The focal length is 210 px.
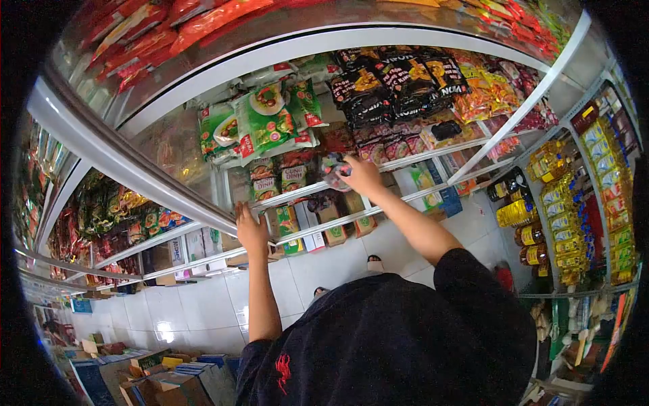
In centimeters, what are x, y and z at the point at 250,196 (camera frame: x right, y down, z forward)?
(-33.6, -3.4, 83.1)

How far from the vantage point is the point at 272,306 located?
1.298 feet

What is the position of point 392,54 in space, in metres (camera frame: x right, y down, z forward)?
(0.173, -0.424, 0.453)

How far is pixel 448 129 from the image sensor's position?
534 mm

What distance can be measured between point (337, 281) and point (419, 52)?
1241 mm

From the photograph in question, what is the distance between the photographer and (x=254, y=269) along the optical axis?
0.422 meters

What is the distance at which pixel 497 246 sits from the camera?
125.6 cm

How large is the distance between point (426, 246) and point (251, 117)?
0.429 m

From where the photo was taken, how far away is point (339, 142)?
32.39 inches

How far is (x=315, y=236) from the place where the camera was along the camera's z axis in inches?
41.19

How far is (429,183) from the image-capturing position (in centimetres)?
113.8

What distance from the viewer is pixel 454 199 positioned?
112.1cm

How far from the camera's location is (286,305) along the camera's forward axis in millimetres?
1251

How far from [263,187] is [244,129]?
1.446 feet

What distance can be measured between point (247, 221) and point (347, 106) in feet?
1.177

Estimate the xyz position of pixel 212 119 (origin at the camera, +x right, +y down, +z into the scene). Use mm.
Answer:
(-278, -201, 403)
